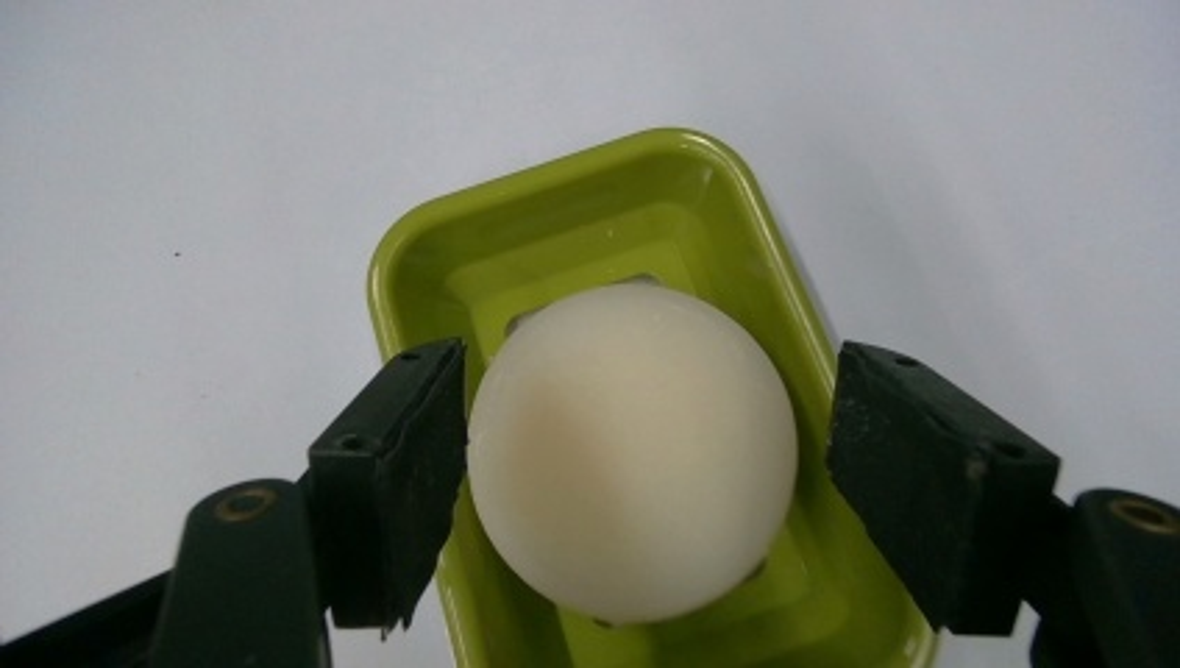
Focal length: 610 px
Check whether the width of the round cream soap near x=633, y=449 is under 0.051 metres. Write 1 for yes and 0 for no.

0

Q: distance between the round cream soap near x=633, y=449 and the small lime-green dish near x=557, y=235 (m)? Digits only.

0.065

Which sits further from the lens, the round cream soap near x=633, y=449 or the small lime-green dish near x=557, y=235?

small lime-green dish

